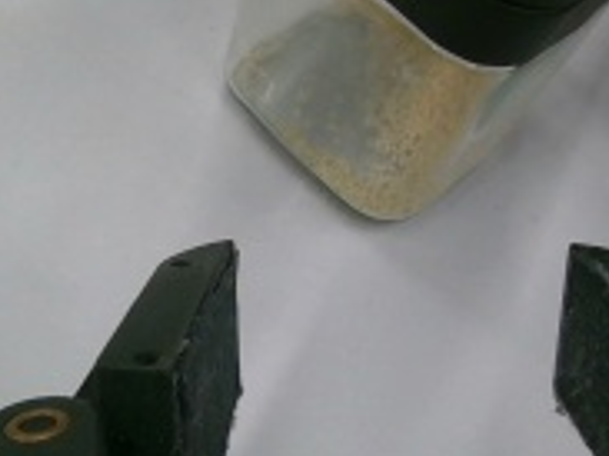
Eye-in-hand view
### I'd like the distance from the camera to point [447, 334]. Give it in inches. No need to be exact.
approx. 7 inches

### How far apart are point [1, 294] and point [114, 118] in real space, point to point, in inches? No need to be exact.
approx. 2 inches

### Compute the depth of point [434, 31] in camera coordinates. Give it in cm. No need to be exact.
approx. 15 centimeters

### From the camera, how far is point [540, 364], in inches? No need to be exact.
approx. 8 inches

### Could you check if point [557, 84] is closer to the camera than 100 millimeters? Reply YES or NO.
NO

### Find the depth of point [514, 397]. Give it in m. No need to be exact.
approx. 0.18 meters

